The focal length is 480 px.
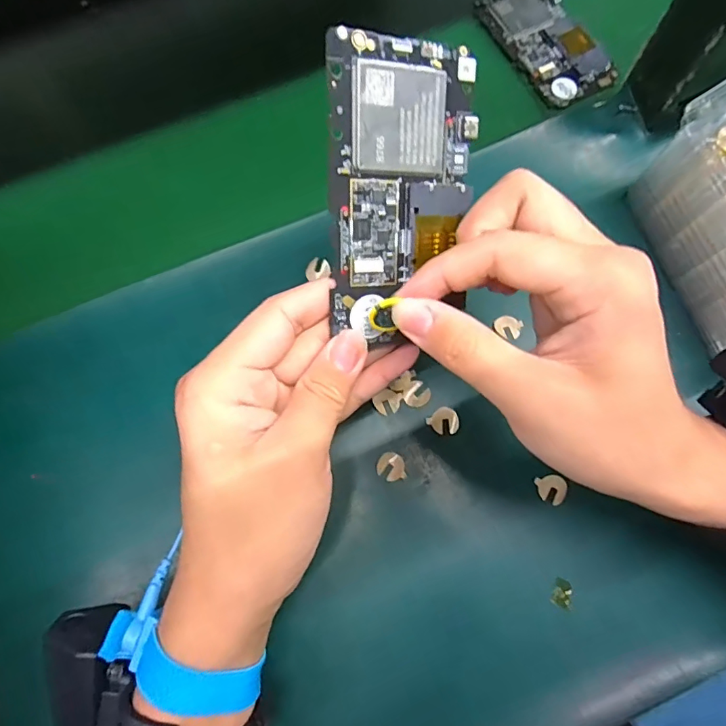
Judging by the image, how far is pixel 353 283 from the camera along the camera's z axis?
0.211m

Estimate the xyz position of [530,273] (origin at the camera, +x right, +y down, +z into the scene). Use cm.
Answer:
(6.3, -3.4, 18.1)

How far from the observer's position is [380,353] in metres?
0.235

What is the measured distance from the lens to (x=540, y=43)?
0.393m

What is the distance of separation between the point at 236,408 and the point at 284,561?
6.2cm

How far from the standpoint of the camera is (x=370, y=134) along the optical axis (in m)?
0.193

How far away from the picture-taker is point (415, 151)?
20.2 cm

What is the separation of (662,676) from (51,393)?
0.404 m

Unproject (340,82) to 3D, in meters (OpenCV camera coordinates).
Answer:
(-0.009, -0.109, 0.187)

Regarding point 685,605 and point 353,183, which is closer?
point 353,183

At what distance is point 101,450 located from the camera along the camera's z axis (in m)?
0.324

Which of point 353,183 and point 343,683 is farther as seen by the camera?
point 343,683

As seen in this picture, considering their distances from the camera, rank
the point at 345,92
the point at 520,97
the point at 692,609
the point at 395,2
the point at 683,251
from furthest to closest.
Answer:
the point at 395,2 → the point at 520,97 → the point at 683,251 → the point at 692,609 → the point at 345,92

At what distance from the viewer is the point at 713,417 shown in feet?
0.746

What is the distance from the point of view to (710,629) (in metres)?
0.267

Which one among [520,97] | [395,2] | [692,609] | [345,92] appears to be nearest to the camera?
[345,92]

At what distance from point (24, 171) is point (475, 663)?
2.126 ft

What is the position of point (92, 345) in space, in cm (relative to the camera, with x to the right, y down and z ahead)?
(-18.2, -1.2, 32.1)

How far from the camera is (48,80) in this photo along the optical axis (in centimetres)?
52.0

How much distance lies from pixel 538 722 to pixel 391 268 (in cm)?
25.9

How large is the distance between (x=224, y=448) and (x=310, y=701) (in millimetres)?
181

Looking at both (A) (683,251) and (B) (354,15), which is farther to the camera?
(B) (354,15)

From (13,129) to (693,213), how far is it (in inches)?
25.38
